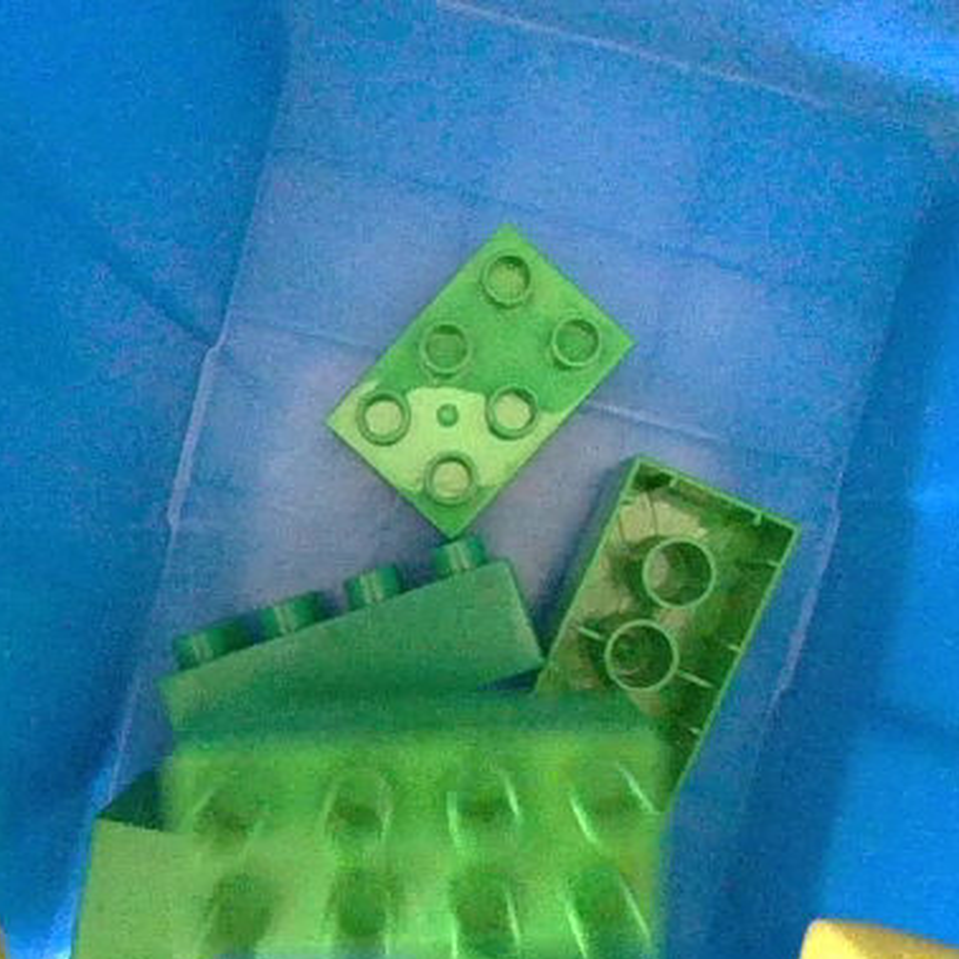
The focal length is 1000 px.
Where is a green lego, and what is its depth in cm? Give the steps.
Location: (506, 353)
Opposite edges: (389, 479), (570, 283)
Size in the image = sqrt((570 - 389)^2 + (479 - 283)^2) = 267 px
Physical size: about 4.8 cm
Distance = focal length * physical size / size in the image = 1000 * 4.8 / 267 = 18.0 cm
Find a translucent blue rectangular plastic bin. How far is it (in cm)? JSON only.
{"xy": [8, 318], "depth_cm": 11.6}
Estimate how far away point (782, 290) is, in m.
0.191
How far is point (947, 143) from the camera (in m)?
0.186
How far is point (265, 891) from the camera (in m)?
0.128
